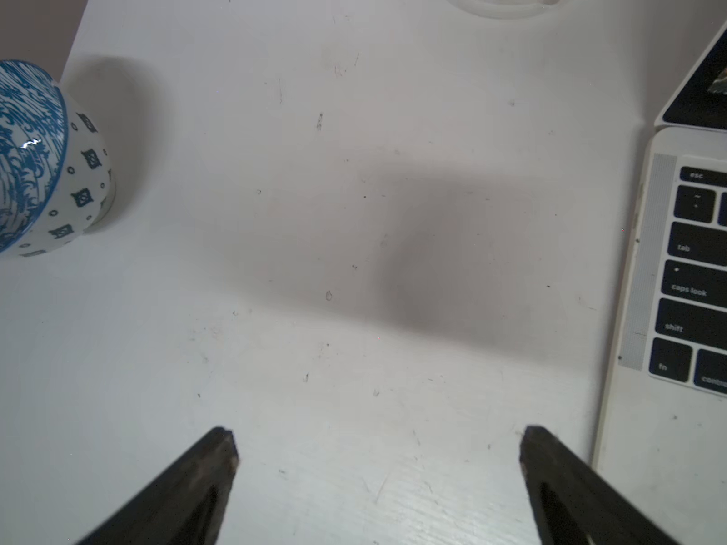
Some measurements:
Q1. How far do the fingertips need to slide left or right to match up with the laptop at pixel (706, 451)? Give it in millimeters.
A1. 155 millimeters right.

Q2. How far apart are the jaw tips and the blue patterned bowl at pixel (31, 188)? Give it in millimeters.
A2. 303 millimeters.

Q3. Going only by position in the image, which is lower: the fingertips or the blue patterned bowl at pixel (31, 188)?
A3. The fingertips.

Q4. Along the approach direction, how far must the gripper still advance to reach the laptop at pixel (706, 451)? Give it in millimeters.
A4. 30 millimeters.

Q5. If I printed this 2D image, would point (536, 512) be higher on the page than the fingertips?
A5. No.

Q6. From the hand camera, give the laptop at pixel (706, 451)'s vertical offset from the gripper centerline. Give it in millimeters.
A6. 50 millimeters down.

